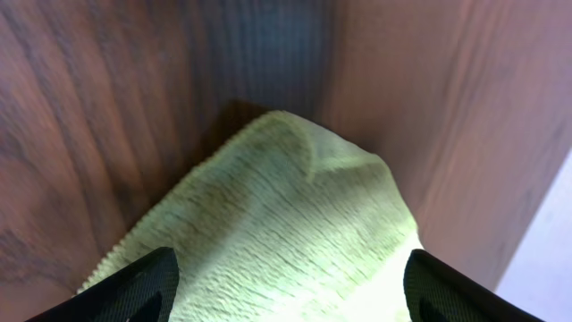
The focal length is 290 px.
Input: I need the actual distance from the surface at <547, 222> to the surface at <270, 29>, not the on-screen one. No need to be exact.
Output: Approx. 0.60 m.
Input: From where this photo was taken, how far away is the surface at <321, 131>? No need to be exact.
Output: Approx. 0.13 m.
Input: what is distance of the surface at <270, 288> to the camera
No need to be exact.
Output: Approx. 0.16 m.
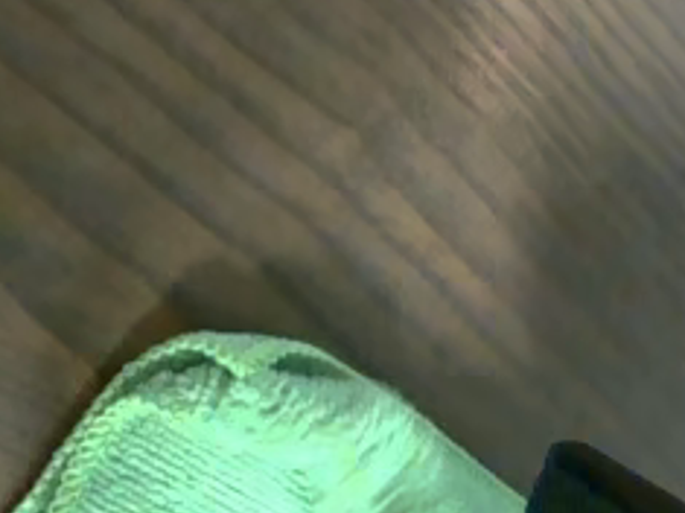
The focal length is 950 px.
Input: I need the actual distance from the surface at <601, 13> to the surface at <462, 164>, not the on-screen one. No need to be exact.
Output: Approx. 0.05 m.
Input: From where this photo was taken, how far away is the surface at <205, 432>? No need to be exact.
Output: Approx. 0.17 m.
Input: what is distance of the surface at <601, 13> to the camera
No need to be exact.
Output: Approx. 0.23 m.
